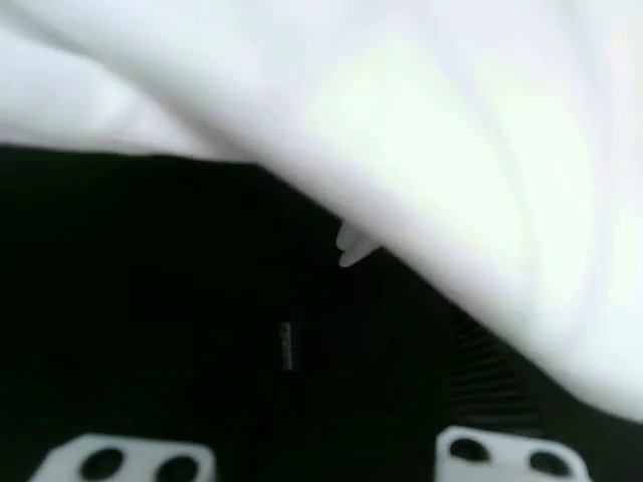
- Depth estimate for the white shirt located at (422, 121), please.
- approximately 13.2 centimetres
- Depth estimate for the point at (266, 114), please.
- approximately 12.7 centimetres
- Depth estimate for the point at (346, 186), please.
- approximately 13.0 centimetres
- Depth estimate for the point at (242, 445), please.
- approximately 9.2 centimetres
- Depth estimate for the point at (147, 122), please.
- approximately 13.5 centimetres
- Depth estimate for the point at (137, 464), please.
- approximately 7.7 centimetres
